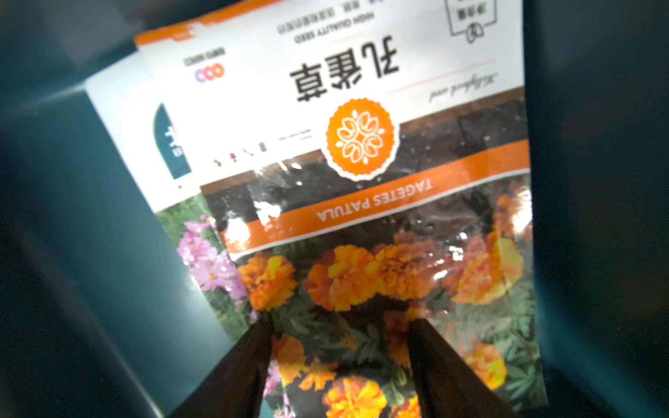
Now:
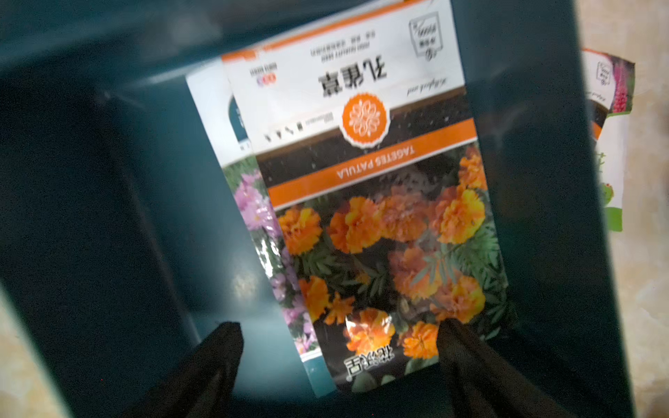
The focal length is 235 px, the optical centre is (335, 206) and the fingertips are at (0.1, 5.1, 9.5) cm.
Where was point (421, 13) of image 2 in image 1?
out of view
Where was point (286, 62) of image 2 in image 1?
[240, 44]
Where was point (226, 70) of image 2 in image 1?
[145, 60]
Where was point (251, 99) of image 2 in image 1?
[188, 103]
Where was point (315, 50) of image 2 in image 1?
[285, 25]
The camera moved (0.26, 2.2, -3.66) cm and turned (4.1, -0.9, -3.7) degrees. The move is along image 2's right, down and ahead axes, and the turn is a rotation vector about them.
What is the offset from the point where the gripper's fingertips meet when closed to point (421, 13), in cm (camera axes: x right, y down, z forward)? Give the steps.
In image 1: out of view, so can't triangulate
Depth by eye ≈ 11.2 cm
Right of the camera ≈ 4.1 cm
Down from the camera ≈ -8.6 cm
From the fingertips = (right, down, depth) - fingertips = (4.1, -8.6, 11.2) - (0.1, 5.1, 9.5) = (4.0, -13.7, 1.7) cm
Is that point where the fingertips would close? no
